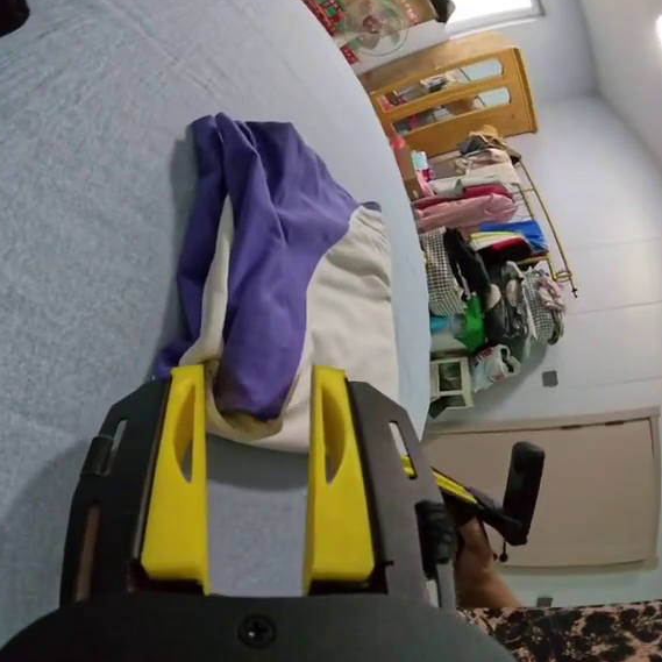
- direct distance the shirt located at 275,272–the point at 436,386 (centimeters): 216
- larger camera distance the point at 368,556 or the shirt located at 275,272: shirt located at 275,272
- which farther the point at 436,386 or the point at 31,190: point at 436,386
